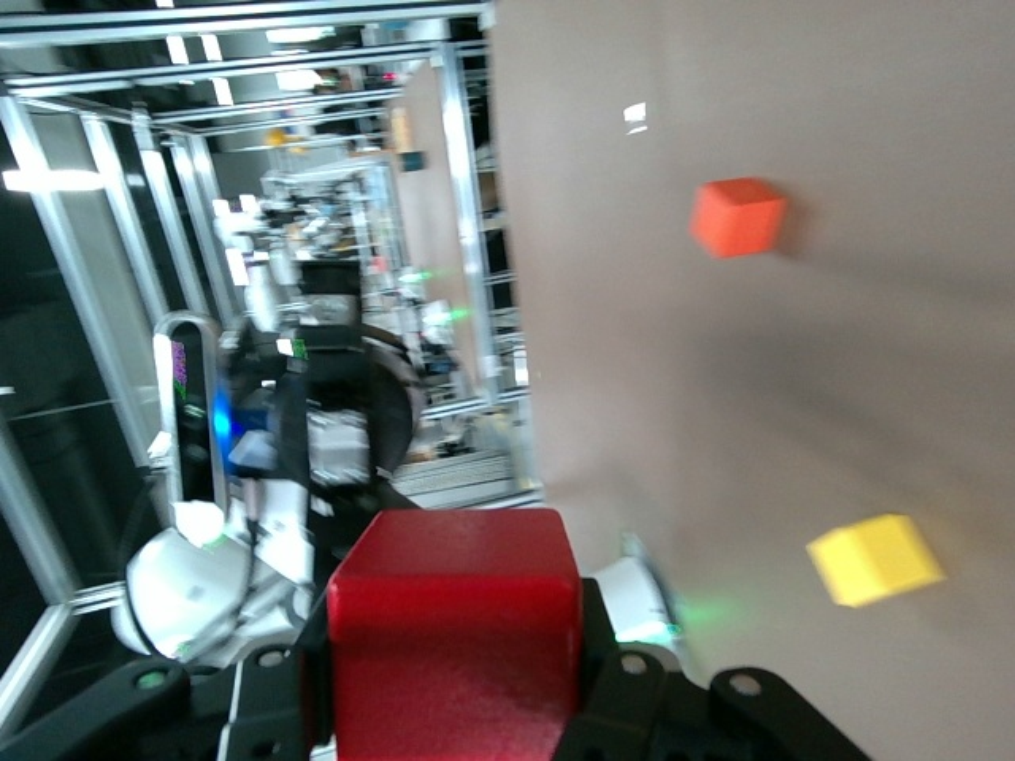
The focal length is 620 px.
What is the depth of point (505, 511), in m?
0.170
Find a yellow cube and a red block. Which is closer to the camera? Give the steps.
Yellow cube: pixel (876, 558), depth ~ 44.0 cm
Red block: pixel (455, 606), depth ~ 12.4 cm
Depths: 12.4 < 44.0
Closer to the camera: red block
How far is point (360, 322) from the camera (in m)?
0.296
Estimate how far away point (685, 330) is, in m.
0.721
